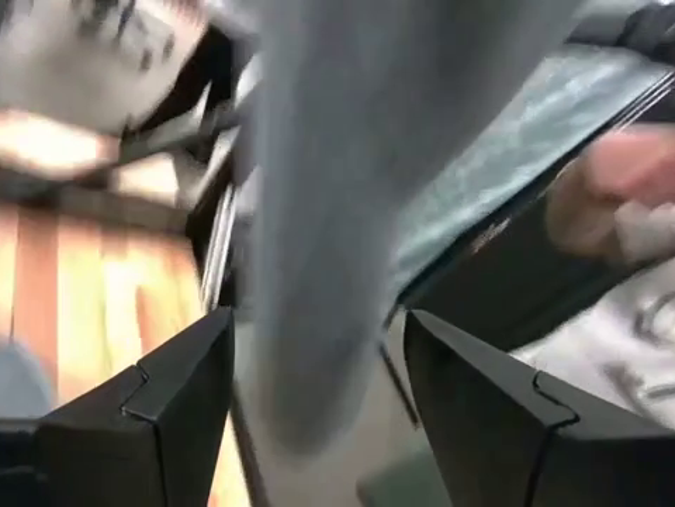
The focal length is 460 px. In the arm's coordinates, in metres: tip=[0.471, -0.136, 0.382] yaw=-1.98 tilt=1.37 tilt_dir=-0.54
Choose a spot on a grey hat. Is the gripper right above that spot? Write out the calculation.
Grey hat: pixel (332, 211)
Where the gripper would land: (320, 337)
Offset right in the image: about -0.016 m (measured in the arm's xy plane; from this camera angle, the point appears right of the landing spot)
Offset up in the image: about 0.004 m
Image right, in the arm's axes = (cos(yaw), sin(yaw)) = (cos(-1.98), sin(-1.98)) = (-0.398, -0.917)
Image up, in the arm's axes = (-sin(yaw), cos(yaw)) = (0.917, -0.398)
Move = offset right * image right + offset up * image up = -0.016 * (-0.398, -0.917) + 0.004 * (0.917, -0.398) = (0.010, 0.013) m
Goal = tip + move = (0.471, -0.136) + (0.010, 0.013) = (0.481, -0.123) m
Distance to move = sqrt(0.010^2 + 0.013^2) = 0.016 m
Lined up (within 0.02 m)? 0.016 < 0.02, so yes
